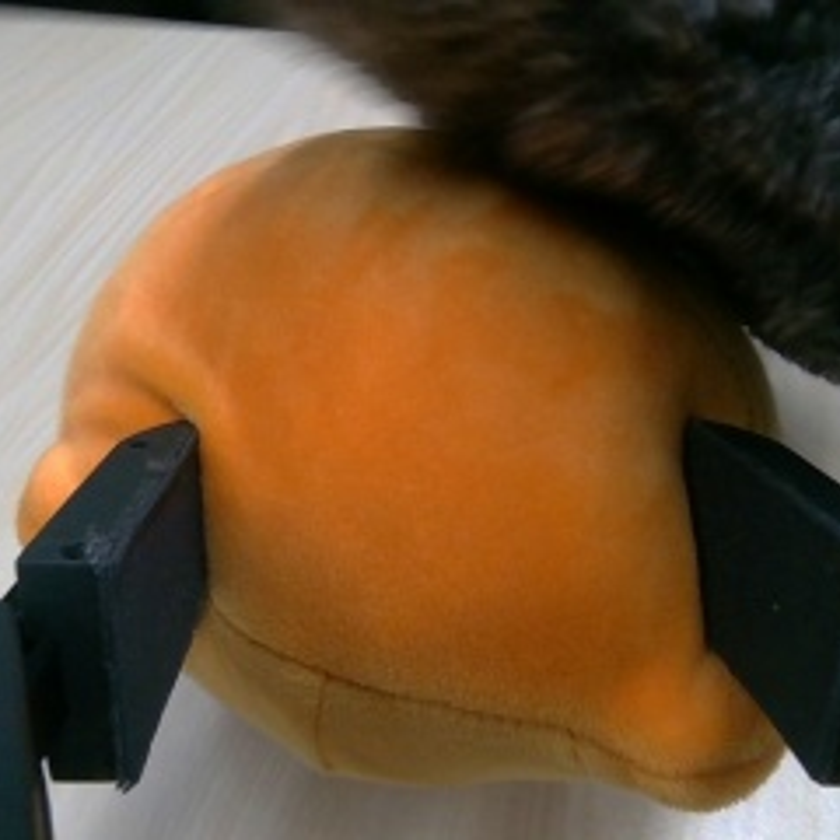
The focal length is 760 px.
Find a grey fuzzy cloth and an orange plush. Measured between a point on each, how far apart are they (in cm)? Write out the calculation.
Grey fuzzy cloth: pixel (656, 124), depth ~ 7.7 cm
Orange plush: pixel (439, 365), depth ~ 8.4 cm
Gap in the image plane ~ 3.2 cm
Depth gap = 8.4 - 7.7 = 0.7 cm
Distance = sqrt(gap in the image plane**2 + depth gap**2) = sqrt(3.2**2 + 0.7**2) = 3.3 cm
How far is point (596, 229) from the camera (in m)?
0.089
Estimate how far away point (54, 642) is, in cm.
6.7
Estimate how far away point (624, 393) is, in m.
0.085
